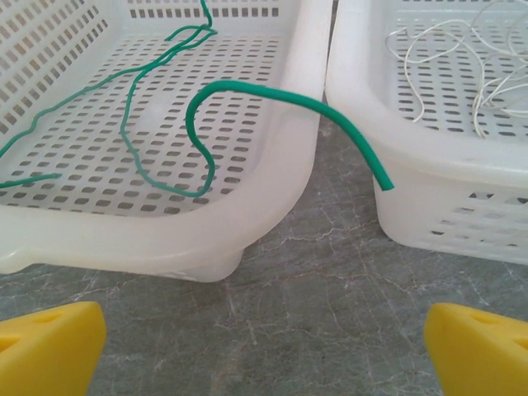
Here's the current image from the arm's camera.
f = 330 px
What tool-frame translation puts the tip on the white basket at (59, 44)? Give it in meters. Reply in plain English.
Expressed in the hand's own frame, the displacement to the white basket at (59, 44) is 0.187 metres left, 0.071 metres up and 0.251 metres forward.
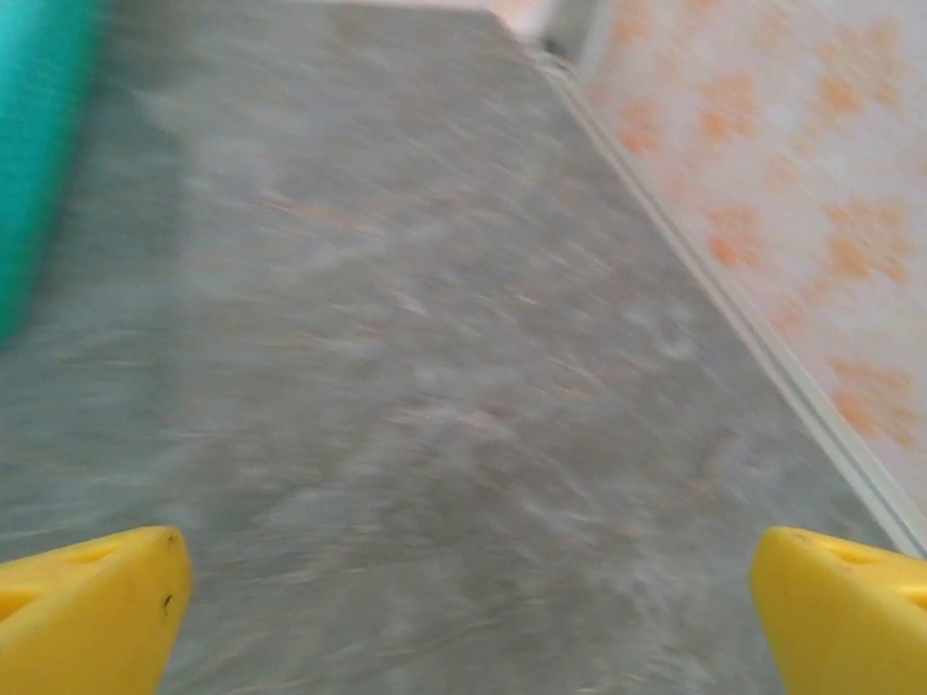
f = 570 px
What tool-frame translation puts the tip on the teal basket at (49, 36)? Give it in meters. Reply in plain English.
Expressed in the hand's own frame, the displacement to the teal basket is 0.199 metres left, 0.086 metres up and 0.234 metres forward.
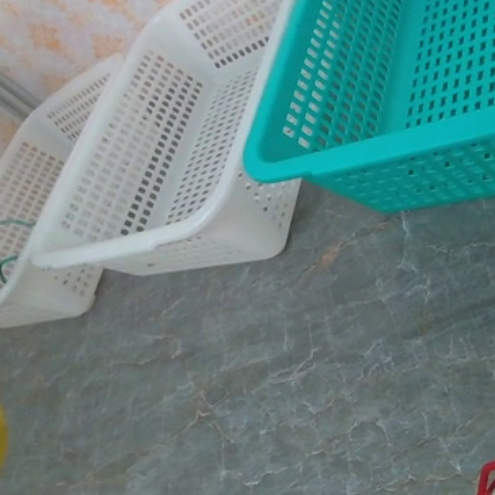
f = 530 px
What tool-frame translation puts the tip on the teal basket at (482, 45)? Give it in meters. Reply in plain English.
Expressed in the hand's own frame, the displacement to the teal basket is 0.165 metres right, 0.015 metres up and 0.346 metres forward.
